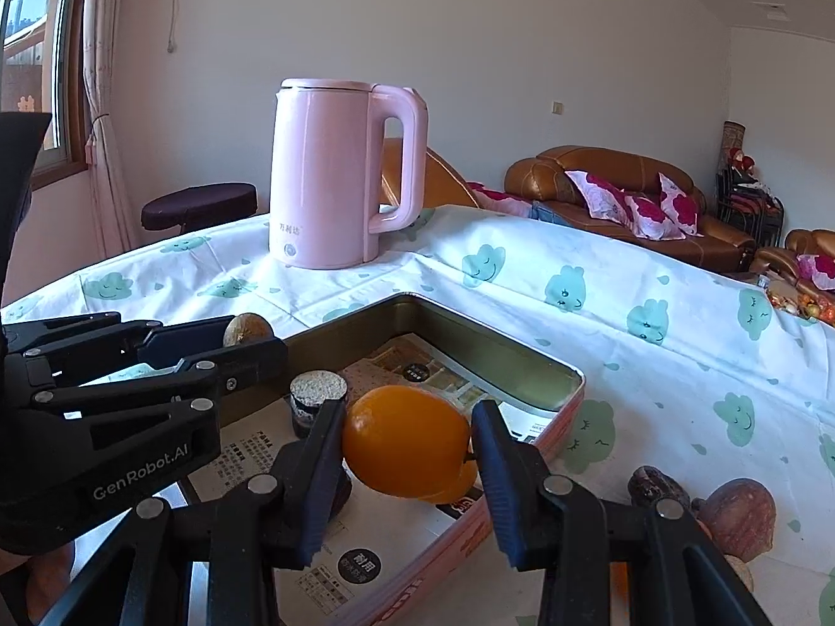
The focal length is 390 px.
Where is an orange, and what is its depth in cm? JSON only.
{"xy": [402, 437], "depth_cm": 10.3}
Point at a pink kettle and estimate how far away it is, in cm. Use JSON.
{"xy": [325, 221], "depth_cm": 41.6}
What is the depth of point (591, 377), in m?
0.271
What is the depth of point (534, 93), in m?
2.240
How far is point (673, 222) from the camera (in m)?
2.083
